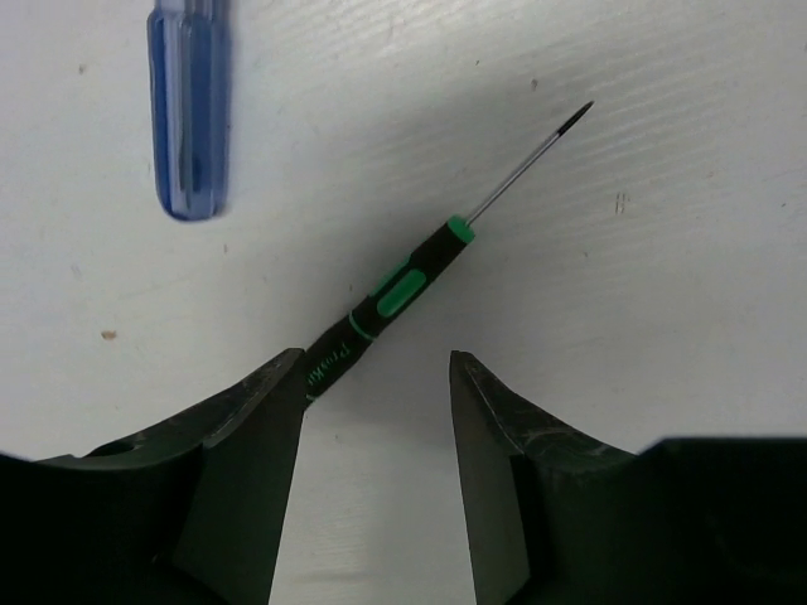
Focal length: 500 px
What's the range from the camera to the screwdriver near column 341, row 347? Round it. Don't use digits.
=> Seventeen centimetres
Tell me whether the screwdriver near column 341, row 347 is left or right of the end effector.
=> Left
